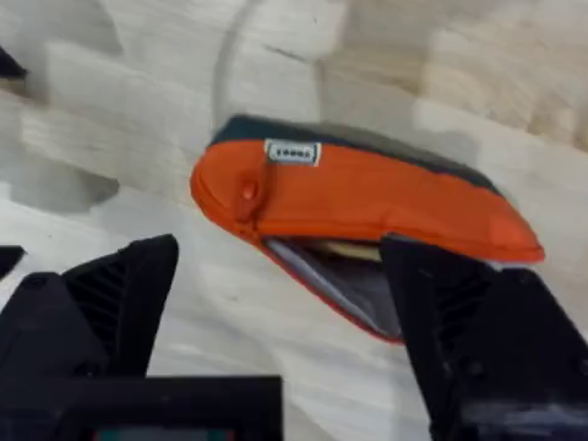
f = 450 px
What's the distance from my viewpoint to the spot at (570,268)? 36.9 centimetres
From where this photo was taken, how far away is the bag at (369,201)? 26.6 centimetres
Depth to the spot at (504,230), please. 27.3 centimetres
